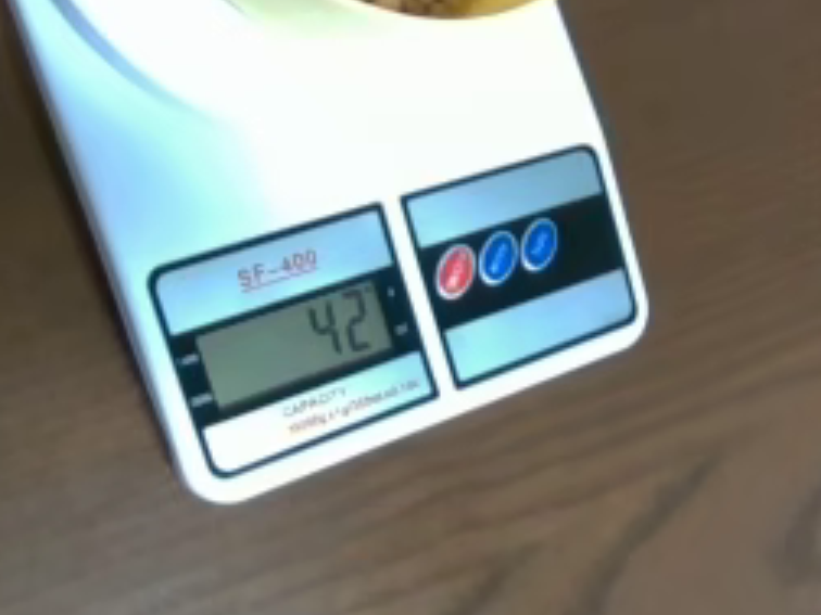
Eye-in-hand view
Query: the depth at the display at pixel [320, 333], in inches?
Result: ~11.0 in
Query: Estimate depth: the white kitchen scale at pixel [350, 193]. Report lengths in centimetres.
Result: ~28.2 cm
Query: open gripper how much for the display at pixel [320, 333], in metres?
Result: ~0.020 m
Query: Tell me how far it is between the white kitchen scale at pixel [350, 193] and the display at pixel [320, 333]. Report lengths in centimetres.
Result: ~3.9 cm
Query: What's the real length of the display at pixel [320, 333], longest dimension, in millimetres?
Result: ~50 mm
